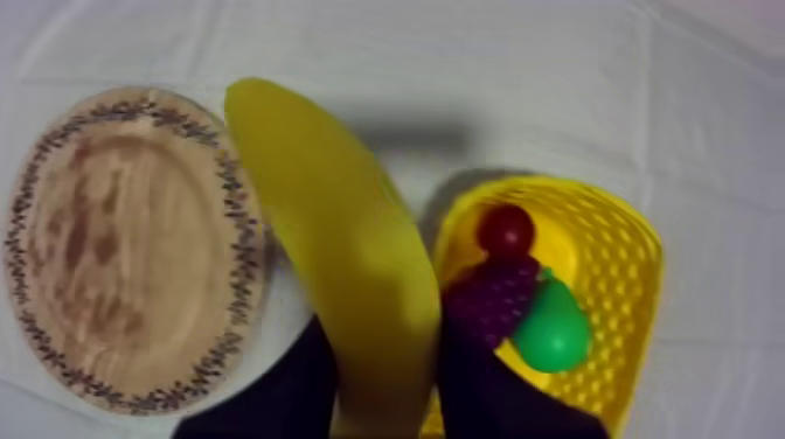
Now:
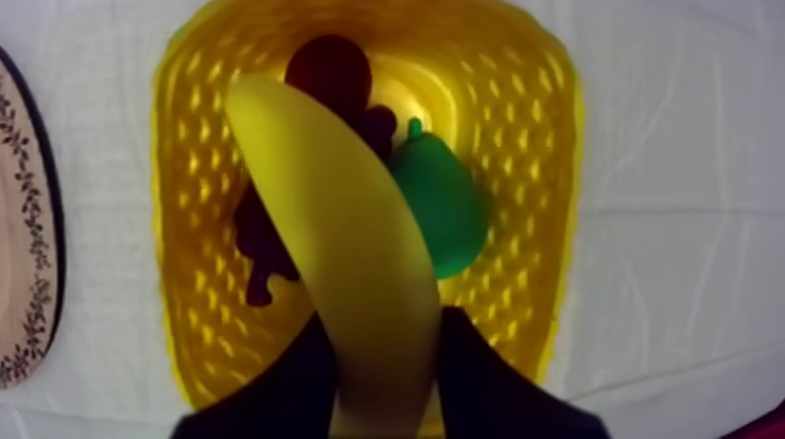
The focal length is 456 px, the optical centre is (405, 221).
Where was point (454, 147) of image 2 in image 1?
[571, 289]
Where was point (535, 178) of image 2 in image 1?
[626, 313]
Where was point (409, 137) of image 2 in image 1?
[546, 278]
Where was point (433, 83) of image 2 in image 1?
[564, 245]
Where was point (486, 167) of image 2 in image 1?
[590, 304]
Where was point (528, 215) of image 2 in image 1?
[618, 335]
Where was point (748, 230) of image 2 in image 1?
[756, 360]
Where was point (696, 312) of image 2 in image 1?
[713, 420]
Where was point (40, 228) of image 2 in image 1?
[246, 292]
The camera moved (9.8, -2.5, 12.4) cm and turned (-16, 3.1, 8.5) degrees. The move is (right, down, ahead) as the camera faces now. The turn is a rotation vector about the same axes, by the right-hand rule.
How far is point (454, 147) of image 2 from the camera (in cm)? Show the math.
In image 1: (571, 289)
Lens distortion: too large to triangulate
Depth by eye ≈ 27.6 cm
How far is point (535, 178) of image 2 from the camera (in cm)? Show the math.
In image 1: (626, 313)
Lens distortion: too large to triangulate
Depth by eye ≈ 22.2 cm
